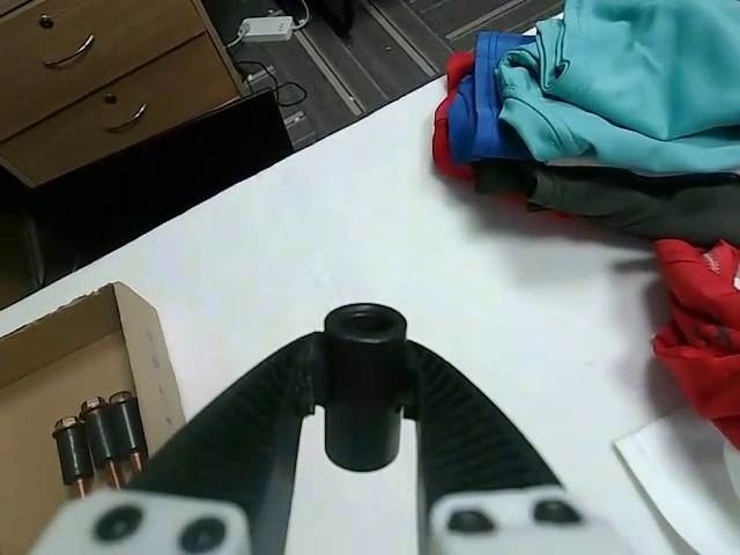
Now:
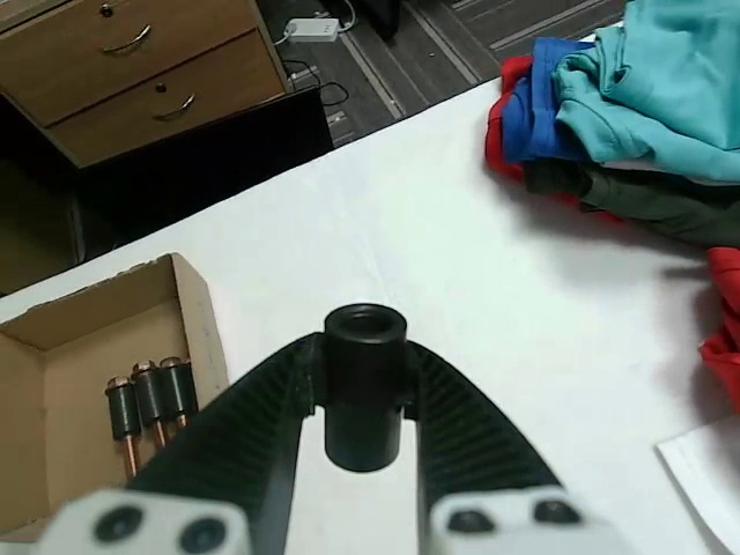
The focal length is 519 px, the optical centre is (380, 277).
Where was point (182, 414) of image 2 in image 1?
[135, 451]
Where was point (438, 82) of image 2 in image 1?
[397, 76]
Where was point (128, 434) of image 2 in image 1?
[80, 477]
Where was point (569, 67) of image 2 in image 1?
[510, 64]
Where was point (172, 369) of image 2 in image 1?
[123, 404]
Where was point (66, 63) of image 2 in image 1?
[9, 80]
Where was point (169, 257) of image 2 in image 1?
[111, 286]
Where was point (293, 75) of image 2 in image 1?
[249, 77]
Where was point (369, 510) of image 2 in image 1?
[333, 533]
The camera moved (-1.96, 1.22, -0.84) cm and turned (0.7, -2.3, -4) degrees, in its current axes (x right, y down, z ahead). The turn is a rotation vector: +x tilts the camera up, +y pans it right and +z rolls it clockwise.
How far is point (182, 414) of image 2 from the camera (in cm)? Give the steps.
In image 1: (135, 451)
Lens distortion: small
With the camera's turn undone = (135, 451) rotated by (-0.7, 2.3, 4) degrees = (148, 438)
Disparity in x = 148 - 182 = -34 px
Pixels from centre = 148 - 380 = -232 px
Depth = (focal length × move right - pixels from centre × move ahead) / disparity = (519 × (-1.96) - (-232) × (-0.84)) / (-34) = (-1017.24 - 194.88) / (-34) = -1212.12 / (-34) = 35.7 cm
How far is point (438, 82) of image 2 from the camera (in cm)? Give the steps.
In image 1: (397, 76)
Lens distortion: small
With the camera's turn undone = (397, 76) rotated by (-0.7, 2.3, 4) degrees = (431, 85)
Disparity in x = 431 - 438 = -7 px, too small to triangulate
Estimated depth ≈ 147.5 cm
